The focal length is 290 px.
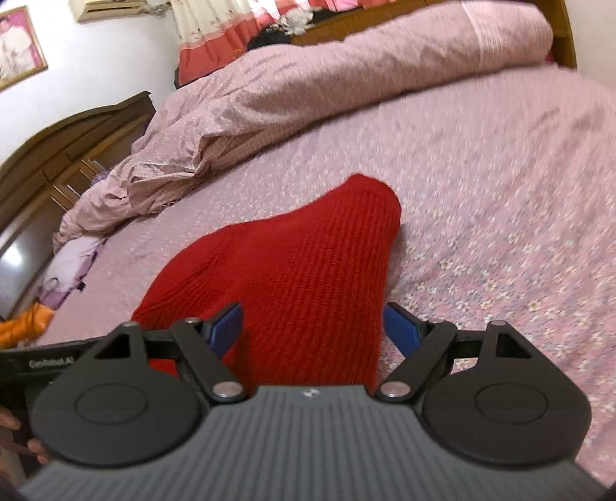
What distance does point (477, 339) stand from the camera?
0.258 feet

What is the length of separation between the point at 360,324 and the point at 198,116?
2.700 ft

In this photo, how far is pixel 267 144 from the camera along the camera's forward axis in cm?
68.7

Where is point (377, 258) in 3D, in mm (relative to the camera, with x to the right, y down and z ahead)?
(46, 15, 201)

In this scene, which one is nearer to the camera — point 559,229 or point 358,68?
point 559,229

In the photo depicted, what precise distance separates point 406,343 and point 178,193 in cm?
76.9

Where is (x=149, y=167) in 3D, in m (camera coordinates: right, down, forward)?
(-0.473, -0.203, 0.721)

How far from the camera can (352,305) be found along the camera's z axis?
0.527 feet

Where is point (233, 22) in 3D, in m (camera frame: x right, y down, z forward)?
(-0.715, -1.955, 1.989)

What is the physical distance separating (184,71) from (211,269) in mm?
2677

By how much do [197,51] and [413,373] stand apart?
9.458ft

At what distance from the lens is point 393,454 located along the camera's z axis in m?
0.037

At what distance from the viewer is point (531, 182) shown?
24.4cm

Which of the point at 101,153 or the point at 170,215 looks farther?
the point at 101,153

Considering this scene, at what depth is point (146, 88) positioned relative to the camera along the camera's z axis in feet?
6.107

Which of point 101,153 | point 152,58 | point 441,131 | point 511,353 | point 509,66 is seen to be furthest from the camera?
point 152,58

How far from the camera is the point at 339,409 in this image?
50 millimetres

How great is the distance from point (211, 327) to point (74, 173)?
168.6 centimetres

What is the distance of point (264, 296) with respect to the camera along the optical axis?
176 mm

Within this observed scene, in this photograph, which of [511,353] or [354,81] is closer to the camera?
[511,353]

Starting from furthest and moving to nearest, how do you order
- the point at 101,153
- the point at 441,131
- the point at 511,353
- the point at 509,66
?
the point at 101,153 > the point at 509,66 > the point at 441,131 > the point at 511,353

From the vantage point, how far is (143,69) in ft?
5.992

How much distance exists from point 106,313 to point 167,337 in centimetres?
53.0
